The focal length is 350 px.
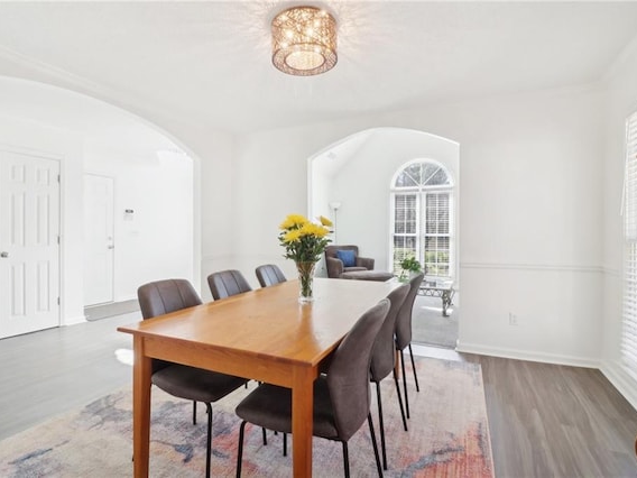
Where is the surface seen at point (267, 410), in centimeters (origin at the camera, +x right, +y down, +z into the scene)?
(-21, 71, 143)

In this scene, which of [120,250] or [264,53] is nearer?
[264,53]

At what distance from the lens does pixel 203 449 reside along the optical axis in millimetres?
1880

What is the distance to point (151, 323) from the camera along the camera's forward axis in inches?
65.6

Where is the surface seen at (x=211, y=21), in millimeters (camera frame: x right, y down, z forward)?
(-657, -1325, 2081)

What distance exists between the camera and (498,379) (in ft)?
9.51

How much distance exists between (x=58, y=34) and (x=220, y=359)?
7.72 ft

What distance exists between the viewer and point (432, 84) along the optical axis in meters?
3.11

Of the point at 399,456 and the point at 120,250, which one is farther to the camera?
the point at 120,250

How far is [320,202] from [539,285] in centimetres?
443

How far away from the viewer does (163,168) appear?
6.49m

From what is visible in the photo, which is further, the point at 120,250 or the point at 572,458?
the point at 120,250

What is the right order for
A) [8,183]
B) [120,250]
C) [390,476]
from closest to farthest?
[390,476] < [8,183] < [120,250]

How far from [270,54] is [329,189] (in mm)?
5243

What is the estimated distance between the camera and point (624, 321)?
2.74 m

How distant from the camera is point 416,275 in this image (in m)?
2.38

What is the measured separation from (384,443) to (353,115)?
10.6 feet

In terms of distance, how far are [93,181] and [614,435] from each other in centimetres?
652

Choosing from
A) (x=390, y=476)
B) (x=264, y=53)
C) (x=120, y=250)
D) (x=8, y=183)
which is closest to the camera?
(x=390, y=476)

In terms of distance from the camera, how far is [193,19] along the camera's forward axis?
6.75 ft

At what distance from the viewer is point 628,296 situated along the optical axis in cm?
269

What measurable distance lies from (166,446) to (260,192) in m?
3.27

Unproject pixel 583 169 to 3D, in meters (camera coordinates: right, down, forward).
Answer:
(2.35, -0.61, 3.19)
